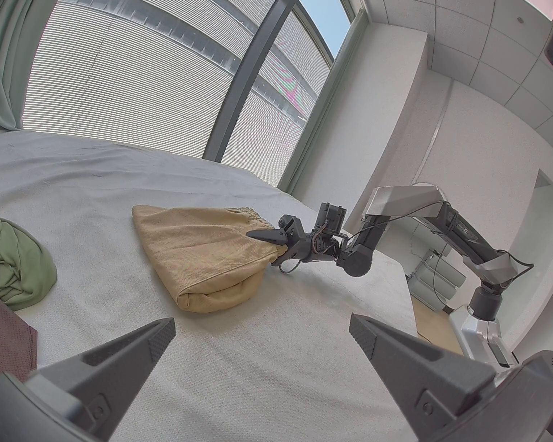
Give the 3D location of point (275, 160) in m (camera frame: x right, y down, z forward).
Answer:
(-0.002, -0.653, 1.985)

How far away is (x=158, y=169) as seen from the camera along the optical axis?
62.8 centimetres

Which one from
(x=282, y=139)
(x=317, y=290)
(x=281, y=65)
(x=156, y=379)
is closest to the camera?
(x=156, y=379)

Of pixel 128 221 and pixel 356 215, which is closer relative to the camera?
pixel 128 221

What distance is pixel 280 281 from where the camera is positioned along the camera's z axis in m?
0.359

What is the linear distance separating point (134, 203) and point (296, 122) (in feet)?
6.361

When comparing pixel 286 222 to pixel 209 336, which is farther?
pixel 286 222

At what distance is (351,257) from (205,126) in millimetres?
1423

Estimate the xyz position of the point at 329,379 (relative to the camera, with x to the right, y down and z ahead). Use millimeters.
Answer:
(75, 210, 199)

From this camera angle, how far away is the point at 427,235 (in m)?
2.054

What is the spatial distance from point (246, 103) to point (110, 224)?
1466 mm

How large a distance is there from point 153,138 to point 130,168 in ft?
2.296

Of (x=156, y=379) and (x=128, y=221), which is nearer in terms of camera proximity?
(x=156, y=379)

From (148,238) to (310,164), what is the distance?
212.0 centimetres

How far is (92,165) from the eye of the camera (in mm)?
388

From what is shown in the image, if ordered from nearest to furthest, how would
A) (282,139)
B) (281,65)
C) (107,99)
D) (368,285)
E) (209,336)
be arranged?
(209,336), (368,285), (107,99), (281,65), (282,139)

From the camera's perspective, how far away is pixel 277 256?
1.094ft

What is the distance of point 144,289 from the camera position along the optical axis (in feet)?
0.639

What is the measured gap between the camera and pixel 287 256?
13.80 inches

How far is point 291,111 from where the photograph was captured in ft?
5.796

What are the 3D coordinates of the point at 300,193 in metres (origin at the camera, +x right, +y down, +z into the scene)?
(0.286, -0.339, 2.256)

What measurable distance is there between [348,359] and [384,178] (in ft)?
8.591

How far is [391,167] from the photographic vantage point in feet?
7.486
